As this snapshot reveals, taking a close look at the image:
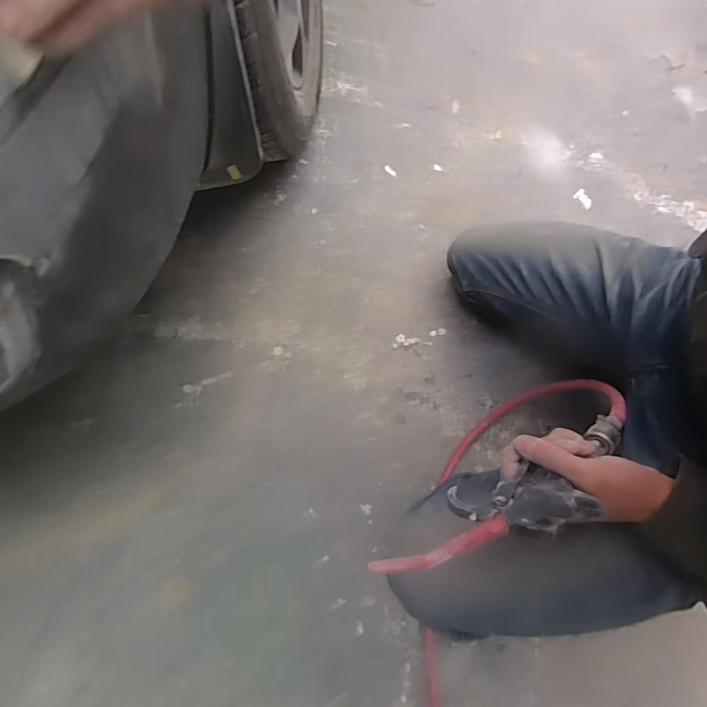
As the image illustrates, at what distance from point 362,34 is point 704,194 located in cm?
79.7

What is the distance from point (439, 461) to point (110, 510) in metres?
0.544

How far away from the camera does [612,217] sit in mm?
854

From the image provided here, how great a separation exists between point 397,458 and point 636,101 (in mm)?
906

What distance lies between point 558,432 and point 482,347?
1.329ft

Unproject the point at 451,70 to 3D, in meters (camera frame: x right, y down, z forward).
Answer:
(0.212, -0.615, 0.949)

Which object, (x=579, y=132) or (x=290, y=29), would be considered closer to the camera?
(x=290, y=29)

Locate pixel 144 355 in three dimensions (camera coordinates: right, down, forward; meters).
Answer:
(-0.381, 0.004, 0.798)

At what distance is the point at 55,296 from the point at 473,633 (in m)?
0.449

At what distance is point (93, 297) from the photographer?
0.344 meters

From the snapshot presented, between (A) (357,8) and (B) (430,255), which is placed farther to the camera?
(A) (357,8)

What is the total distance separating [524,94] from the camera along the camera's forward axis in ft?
3.097

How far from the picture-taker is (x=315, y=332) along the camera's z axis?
805 millimetres

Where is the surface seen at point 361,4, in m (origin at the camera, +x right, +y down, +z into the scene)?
(0.019, -0.813, 1.019)

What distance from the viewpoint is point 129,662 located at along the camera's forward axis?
2.170 ft

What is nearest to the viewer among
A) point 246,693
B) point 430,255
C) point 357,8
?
point 246,693

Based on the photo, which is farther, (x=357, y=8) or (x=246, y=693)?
(x=357, y=8)

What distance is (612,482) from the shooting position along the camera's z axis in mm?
330

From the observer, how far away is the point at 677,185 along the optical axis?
34.02 inches

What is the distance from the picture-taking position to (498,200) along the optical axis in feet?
2.864

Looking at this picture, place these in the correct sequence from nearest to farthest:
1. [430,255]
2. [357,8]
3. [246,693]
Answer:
[246,693], [430,255], [357,8]

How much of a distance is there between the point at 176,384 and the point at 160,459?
131 mm

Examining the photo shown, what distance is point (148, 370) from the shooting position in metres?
0.791
